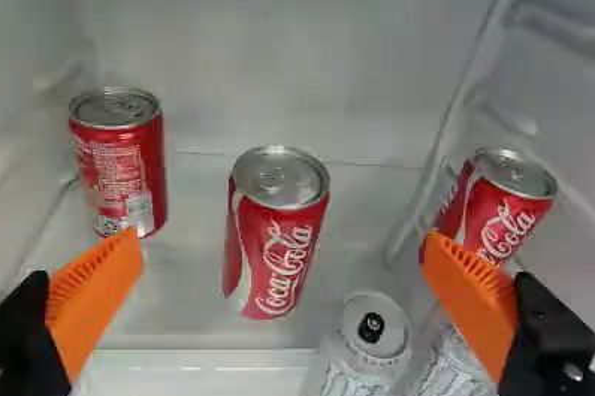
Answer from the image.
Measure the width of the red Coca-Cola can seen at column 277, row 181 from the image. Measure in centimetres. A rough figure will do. 5 centimeters
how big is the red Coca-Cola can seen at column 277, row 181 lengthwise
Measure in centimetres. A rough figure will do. 11 centimeters
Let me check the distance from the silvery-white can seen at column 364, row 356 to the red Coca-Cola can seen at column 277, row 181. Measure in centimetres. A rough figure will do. 14 centimeters
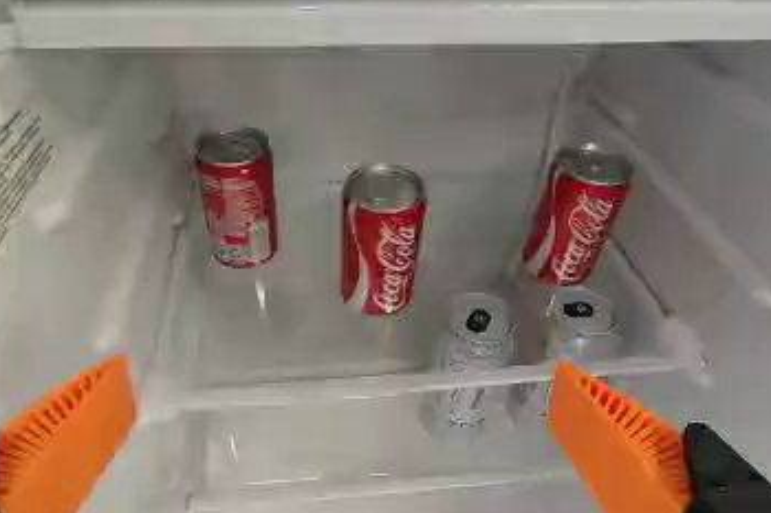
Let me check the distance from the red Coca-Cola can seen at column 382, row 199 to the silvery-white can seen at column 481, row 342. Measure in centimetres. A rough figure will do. 15 centimeters
